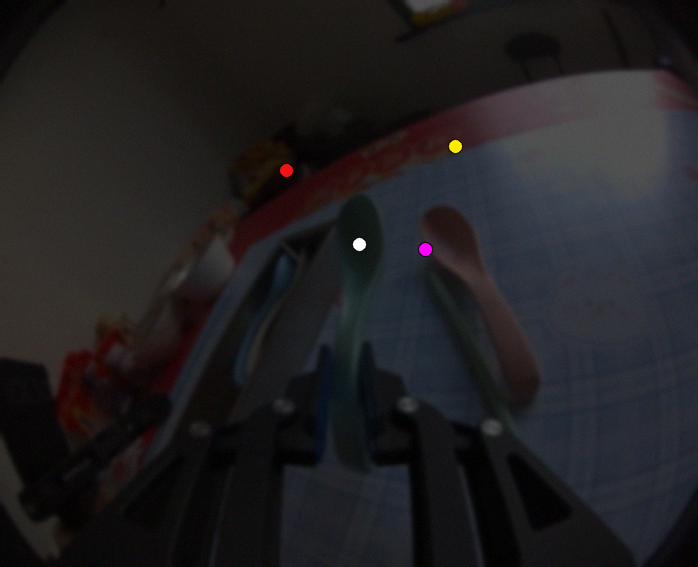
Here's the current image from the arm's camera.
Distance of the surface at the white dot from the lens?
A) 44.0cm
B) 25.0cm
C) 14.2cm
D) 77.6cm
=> C
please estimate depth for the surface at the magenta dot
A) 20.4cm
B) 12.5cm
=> A
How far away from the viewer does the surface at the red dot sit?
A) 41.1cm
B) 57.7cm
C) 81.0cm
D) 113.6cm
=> C
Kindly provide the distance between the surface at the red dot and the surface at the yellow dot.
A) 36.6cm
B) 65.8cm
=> B
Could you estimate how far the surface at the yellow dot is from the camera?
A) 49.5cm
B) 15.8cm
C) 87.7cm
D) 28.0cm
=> D
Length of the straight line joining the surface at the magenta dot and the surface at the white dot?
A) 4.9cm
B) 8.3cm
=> B
